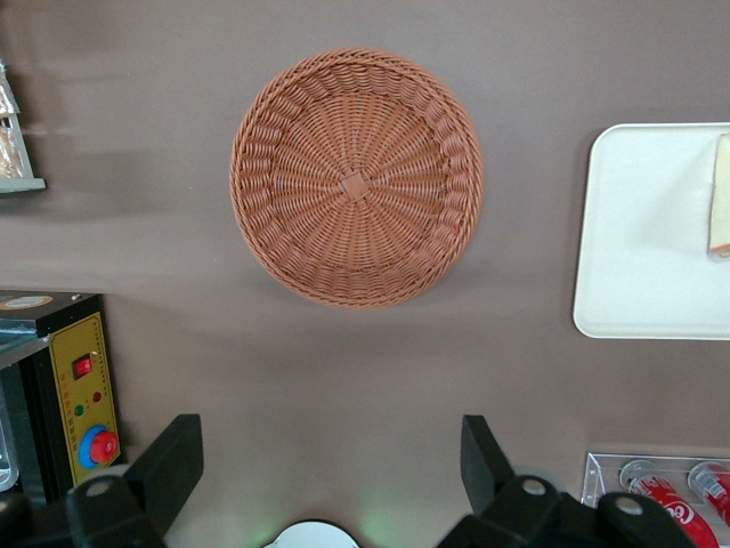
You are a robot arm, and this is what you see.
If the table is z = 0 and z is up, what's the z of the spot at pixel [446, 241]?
1.5in
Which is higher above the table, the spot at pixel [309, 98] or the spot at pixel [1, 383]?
the spot at pixel [1, 383]
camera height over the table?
22.5in
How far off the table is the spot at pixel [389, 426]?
0.0in
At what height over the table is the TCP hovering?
16.8in
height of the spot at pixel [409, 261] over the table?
0.8in
